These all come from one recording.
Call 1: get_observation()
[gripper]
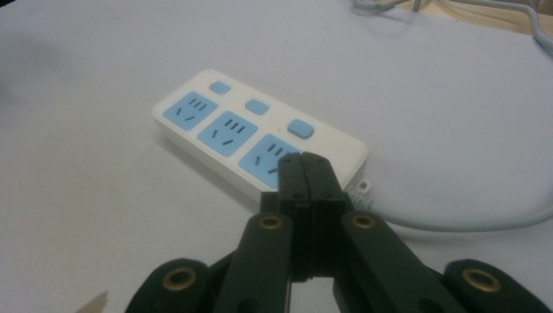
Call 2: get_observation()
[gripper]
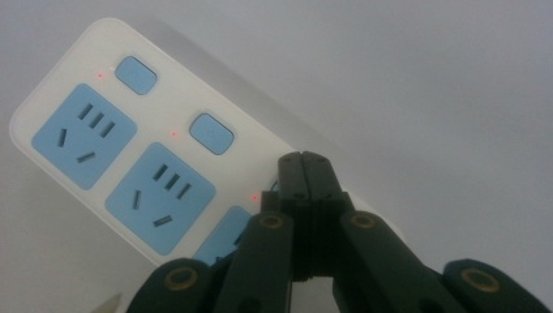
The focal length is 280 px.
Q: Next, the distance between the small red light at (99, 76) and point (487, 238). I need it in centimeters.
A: 19
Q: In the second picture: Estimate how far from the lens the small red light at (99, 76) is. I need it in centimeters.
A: 12
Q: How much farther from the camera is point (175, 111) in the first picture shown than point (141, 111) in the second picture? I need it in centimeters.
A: 11
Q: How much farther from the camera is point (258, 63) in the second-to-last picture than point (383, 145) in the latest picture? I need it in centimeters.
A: 16
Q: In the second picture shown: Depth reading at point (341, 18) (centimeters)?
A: 15
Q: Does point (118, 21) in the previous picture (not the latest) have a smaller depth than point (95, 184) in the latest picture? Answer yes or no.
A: no
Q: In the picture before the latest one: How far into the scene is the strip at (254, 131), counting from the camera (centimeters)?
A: 21
